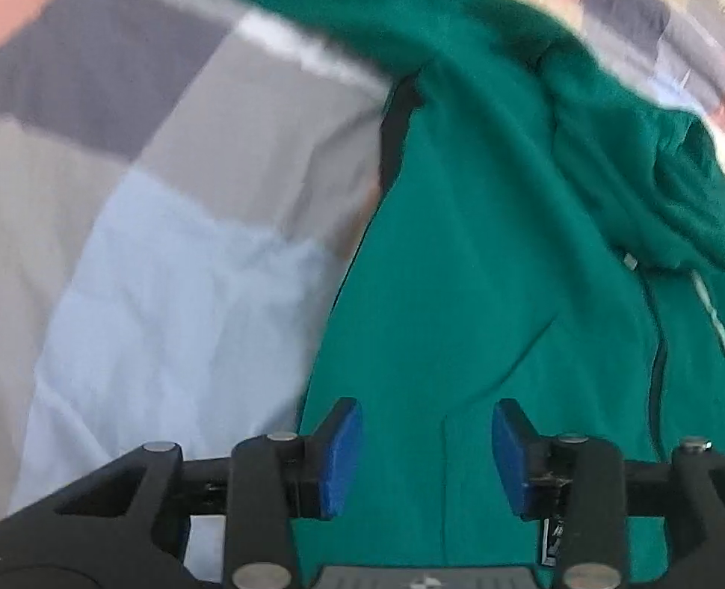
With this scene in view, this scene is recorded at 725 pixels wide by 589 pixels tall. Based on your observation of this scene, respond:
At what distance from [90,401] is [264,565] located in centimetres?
23.8

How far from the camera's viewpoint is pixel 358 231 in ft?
1.326

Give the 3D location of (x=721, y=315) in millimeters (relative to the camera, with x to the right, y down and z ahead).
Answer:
(395, 25, 531)

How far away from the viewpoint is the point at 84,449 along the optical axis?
9.85 inches

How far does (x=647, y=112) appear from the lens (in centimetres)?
57.6

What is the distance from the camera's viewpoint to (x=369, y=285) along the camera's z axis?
13.74 inches

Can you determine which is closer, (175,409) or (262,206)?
(175,409)

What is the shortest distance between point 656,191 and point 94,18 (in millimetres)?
555

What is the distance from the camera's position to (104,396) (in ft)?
0.887

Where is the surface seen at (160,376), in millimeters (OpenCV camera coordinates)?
(-110, 44, 289)

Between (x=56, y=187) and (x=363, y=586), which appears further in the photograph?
(x=56, y=187)

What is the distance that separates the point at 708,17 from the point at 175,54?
3.725 ft

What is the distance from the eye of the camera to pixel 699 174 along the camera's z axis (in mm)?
579

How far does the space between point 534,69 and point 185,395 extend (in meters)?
0.533

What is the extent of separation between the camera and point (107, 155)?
0.344m

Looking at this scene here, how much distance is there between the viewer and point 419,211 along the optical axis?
15.02 inches

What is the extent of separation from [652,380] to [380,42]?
38.2cm

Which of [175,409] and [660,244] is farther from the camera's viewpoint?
[660,244]

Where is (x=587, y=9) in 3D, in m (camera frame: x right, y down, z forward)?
(0.372, -0.489, 0.813)

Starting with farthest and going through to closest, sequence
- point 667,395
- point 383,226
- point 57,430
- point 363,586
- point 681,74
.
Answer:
1. point 681,74
2. point 667,395
3. point 383,226
4. point 57,430
5. point 363,586

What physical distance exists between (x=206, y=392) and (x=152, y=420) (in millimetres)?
35

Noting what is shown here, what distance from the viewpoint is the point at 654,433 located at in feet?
1.332

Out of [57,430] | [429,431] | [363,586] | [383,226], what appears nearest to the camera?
[363,586]
